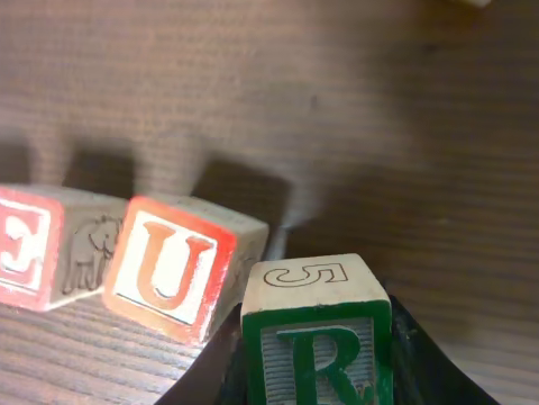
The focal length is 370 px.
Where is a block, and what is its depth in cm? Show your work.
Position in the image: (317, 304)
Edges: (243, 331), (391, 329)
Apparent size = √((391 - 243)² + (331 - 329)²) = 148 px
Physical size ≈ 3.0 cm
Distance from the camera = focal length × physical size / apparent size = 370 × 3.0 / 148 = 7.5 cm
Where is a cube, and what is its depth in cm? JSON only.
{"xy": [39, 230], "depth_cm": 9.6}
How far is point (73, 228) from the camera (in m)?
0.100
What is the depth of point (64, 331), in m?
0.129
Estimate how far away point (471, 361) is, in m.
0.106
